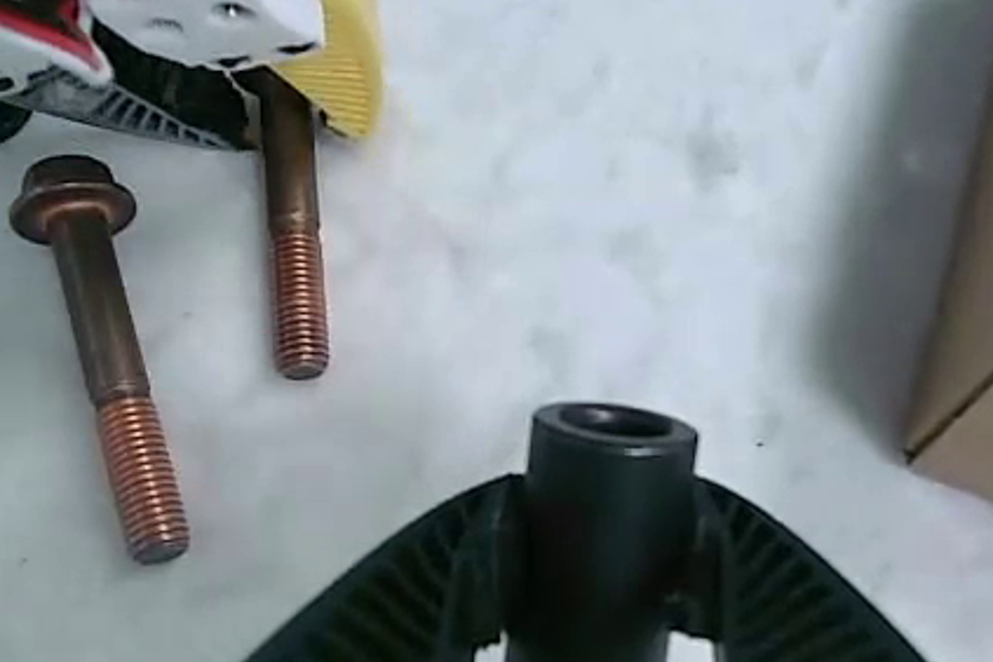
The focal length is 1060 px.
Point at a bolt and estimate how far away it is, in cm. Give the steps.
Pixel: (73, 205)
Edges: (53, 158), (189, 536)
Apparent size = √((189 - 53)² + (536 - 158)²) = 402 px
Physical size ≈ 6.9 cm
Depth = focal length · physical size / apparent size = 1060 · 6.9 / 402 = 18.2 cm
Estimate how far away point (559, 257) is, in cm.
21.6
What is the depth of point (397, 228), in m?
0.216
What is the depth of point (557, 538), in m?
0.120
